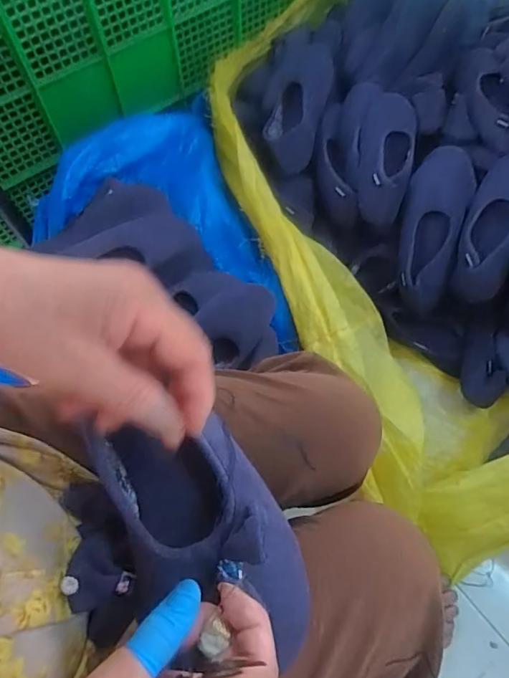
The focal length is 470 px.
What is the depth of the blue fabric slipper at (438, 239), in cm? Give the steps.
Edges: (455, 146), (406, 305)
Physical size parallel to the image plane ≈ 28.5 cm
Size in pixels = √((455 − 406)² + (305 − 146)²) = 166 px
Distance = focal length × physical size ÷ size in pixels = 470 × 28.5 ÷ 166 = 80.7 cm
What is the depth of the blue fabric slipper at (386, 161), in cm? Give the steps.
Edges: (393, 93), (378, 229)
Physical size parallel to the image plane ≈ 24.1 cm
Size in pixels = √((393 − 378)² + (229 − 93)²) = 137 px
Distance = focal length × physical size ÷ size in pixels = 470 × 24.1 ÷ 137 = 82.7 cm
